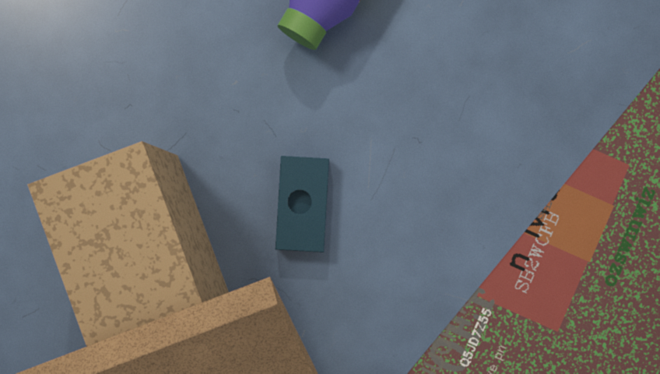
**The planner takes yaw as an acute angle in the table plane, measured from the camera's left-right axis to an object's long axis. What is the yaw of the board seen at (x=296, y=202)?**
87°.

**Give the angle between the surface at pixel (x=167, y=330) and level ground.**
45°.

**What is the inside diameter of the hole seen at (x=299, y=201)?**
1.6 cm.

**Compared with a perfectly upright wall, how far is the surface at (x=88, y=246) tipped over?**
90°.

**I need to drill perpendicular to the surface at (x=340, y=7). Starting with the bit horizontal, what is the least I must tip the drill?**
35°.

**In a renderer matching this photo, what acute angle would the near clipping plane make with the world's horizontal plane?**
2°.

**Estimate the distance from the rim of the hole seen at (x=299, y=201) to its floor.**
0.7 cm.

